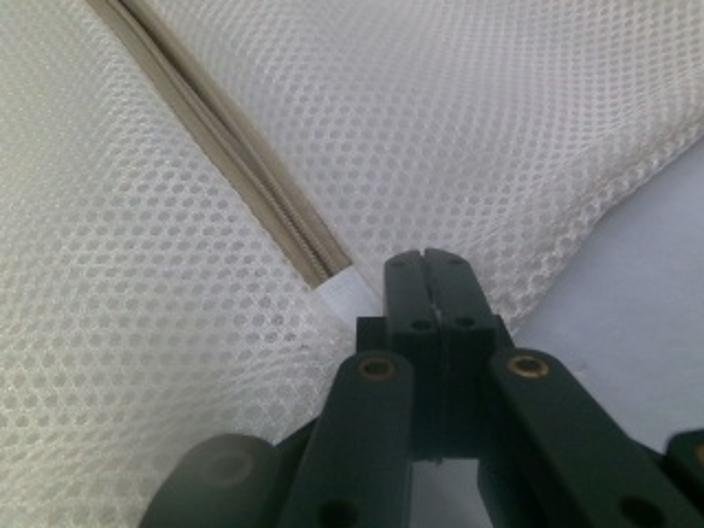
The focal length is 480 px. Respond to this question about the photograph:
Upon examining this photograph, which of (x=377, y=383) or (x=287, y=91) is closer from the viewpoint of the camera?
(x=377, y=383)

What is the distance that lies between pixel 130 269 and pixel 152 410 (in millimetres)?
29

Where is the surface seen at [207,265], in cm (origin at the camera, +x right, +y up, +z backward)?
(-2.9, 0.0, -9.8)

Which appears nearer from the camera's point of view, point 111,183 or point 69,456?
point 69,456

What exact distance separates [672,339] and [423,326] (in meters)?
0.074

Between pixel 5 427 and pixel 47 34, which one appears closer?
pixel 5 427

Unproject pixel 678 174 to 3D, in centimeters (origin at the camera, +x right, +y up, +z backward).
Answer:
(8.7, 2.4, -12.2)

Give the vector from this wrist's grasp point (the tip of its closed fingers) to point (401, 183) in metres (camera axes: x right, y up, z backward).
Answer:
(-0.004, 0.025, -0.001)

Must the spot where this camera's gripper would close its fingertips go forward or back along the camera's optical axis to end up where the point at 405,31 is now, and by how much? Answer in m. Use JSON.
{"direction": "forward", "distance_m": 0.052}

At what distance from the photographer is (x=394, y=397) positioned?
0.207 feet

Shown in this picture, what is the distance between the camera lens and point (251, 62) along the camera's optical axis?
146 millimetres

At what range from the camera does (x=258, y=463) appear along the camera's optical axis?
55 mm

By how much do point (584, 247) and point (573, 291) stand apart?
0.043 feet

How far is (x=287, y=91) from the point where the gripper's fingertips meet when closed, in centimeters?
6.9

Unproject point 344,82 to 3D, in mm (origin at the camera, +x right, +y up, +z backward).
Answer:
(-2, 53, -139)

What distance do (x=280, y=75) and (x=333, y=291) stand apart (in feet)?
0.254

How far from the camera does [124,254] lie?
9.9cm

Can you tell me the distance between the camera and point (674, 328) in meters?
0.112

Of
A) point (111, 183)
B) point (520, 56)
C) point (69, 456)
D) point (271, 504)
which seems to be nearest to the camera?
point (271, 504)

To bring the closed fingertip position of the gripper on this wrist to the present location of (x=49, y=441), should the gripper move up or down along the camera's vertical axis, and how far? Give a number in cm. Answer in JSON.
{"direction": "down", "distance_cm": 2.4}

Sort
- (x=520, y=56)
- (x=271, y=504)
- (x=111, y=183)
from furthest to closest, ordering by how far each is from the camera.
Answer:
(x=520, y=56), (x=111, y=183), (x=271, y=504)

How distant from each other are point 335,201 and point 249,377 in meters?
0.044

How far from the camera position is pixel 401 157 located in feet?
0.388

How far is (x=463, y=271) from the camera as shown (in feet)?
0.288

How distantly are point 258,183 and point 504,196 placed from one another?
0.191 ft

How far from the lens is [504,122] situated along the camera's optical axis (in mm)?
130

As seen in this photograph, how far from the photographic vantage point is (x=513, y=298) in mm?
92
